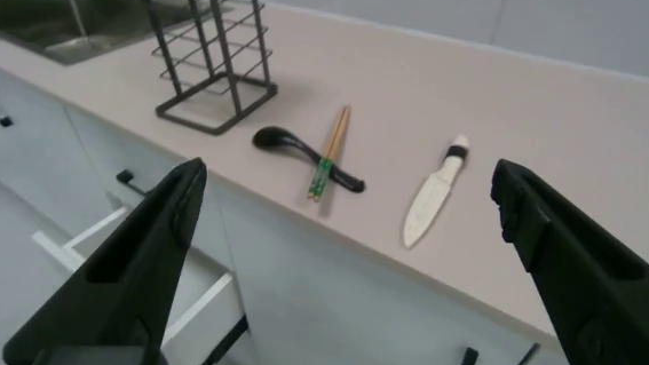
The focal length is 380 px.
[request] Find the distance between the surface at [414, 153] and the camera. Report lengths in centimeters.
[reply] 47.3 centimeters
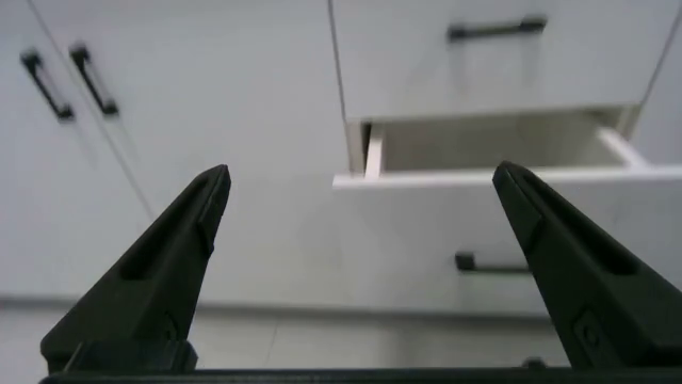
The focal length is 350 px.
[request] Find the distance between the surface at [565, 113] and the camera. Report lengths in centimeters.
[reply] 53.1 centimeters
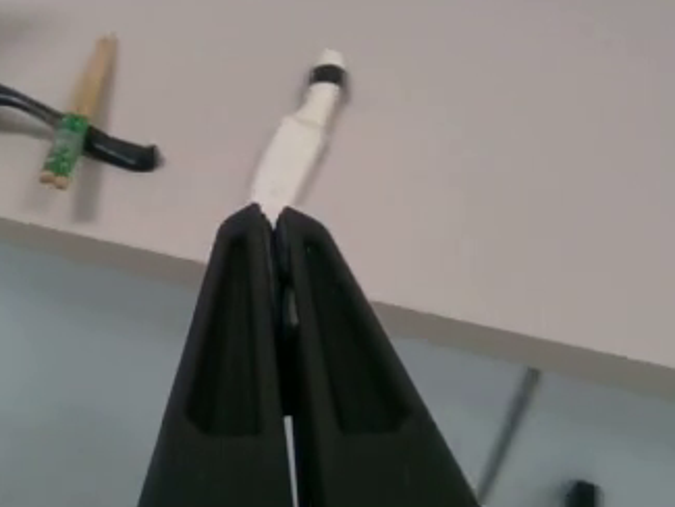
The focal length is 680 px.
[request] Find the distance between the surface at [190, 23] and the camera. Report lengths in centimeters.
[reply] 53.1 centimeters
